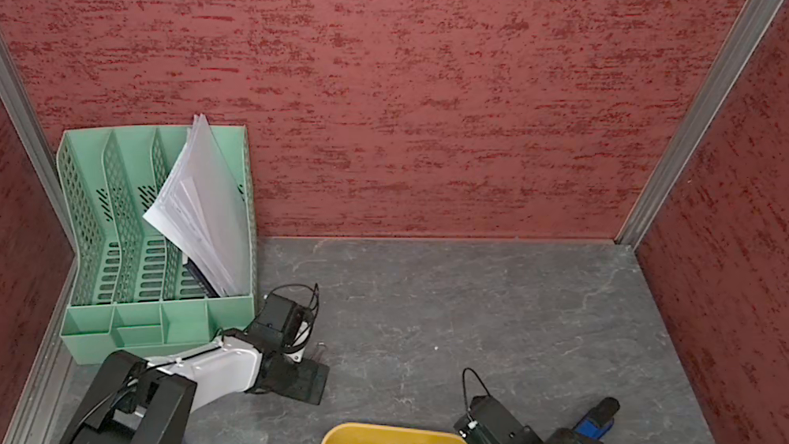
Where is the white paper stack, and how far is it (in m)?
(203, 208), 0.961 m
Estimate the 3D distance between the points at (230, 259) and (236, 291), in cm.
6.0
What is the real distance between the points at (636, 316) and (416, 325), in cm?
43.4
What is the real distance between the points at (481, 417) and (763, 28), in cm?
77.2
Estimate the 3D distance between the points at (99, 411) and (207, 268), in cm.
47.7
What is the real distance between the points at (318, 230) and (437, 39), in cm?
47.2
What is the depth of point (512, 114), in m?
1.03
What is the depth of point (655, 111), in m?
1.03
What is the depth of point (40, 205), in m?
1.11
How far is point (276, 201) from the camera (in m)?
1.19
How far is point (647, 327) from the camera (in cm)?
110.0
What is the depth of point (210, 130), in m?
1.05
